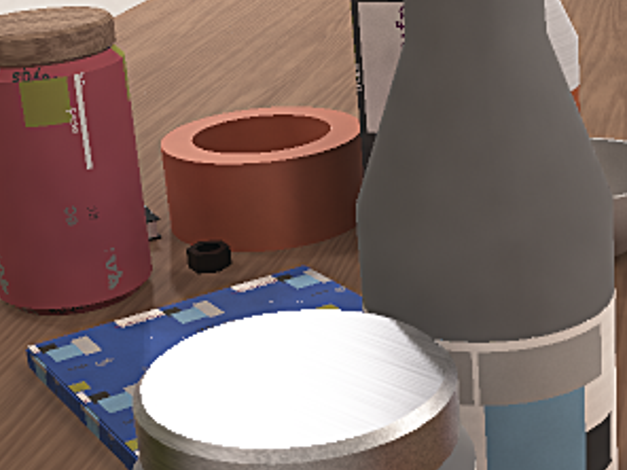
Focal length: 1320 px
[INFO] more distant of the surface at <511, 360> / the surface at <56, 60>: The surface at <56, 60>.
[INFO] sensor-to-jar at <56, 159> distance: 59.3 cm.
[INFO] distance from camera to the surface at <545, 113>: 28.6 cm.
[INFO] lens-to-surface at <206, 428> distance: 24.1 cm.
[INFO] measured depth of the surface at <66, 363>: 55.2 cm.
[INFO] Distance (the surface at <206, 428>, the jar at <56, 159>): 37.2 cm.
